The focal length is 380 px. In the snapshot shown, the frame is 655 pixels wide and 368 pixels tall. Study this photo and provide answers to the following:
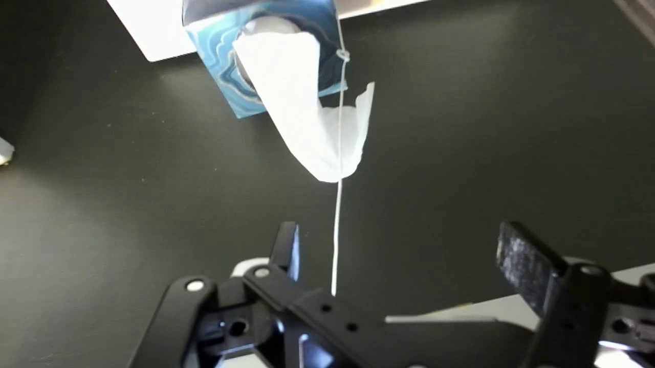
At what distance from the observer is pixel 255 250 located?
335mm

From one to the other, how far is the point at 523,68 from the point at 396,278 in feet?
0.864

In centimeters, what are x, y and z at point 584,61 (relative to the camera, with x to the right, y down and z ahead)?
(26.5, -13.1, 39.2)

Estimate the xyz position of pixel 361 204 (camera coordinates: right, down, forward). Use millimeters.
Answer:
(28, 17, 345)

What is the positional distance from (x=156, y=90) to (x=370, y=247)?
0.307m

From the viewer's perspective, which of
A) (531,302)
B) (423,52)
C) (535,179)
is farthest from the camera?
(423,52)

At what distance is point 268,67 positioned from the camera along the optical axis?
0.844 feet

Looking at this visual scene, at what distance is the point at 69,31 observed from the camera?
493 mm

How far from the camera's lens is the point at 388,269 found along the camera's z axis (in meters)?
0.316

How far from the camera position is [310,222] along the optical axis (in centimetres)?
34.2

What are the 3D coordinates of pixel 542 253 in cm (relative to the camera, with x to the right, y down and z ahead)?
(7.3, 2.3, 12.9)

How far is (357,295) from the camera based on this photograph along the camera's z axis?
30.8cm

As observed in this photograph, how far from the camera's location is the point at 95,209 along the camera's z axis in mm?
371

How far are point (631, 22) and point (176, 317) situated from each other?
1.750 ft

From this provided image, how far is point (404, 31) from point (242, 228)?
0.289 metres

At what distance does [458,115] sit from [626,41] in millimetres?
205

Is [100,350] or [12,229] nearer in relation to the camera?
[100,350]

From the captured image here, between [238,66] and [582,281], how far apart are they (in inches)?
11.34

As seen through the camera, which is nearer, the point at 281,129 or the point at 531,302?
the point at 531,302

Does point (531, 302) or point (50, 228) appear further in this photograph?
point (50, 228)

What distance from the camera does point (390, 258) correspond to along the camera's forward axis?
1.052 feet

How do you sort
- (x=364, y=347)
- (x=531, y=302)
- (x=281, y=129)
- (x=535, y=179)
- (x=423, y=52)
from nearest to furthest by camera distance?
(x=364, y=347), (x=531, y=302), (x=281, y=129), (x=535, y=179), (x=423, y=52)

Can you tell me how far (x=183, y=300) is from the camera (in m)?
0.099
